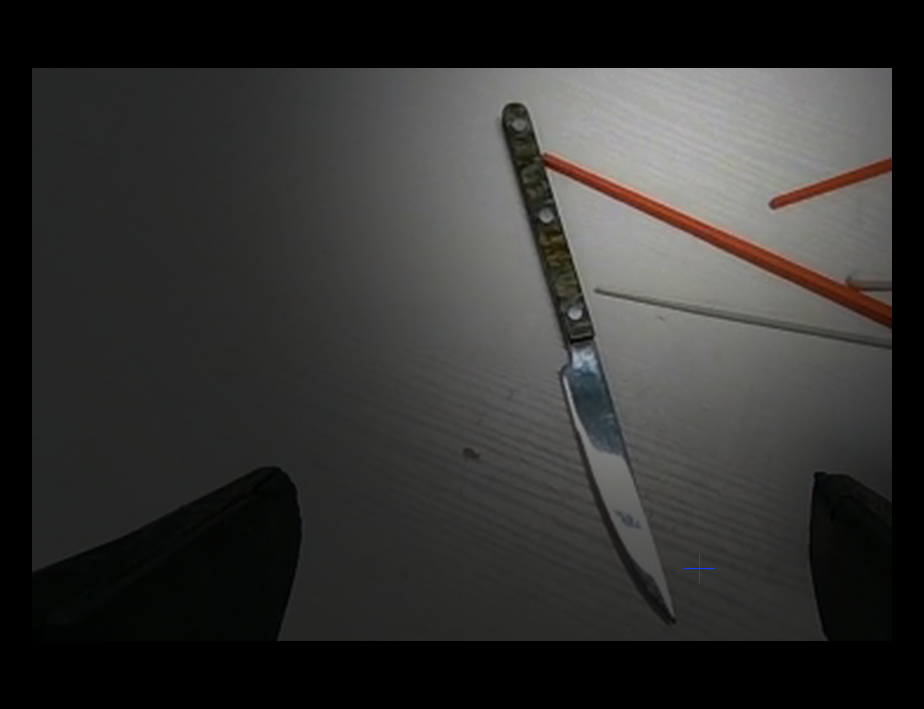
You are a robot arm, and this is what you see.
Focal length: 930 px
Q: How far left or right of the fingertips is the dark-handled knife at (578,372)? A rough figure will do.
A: Right by 2 mm
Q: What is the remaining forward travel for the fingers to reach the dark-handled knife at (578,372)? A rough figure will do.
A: Approx. 170 mm
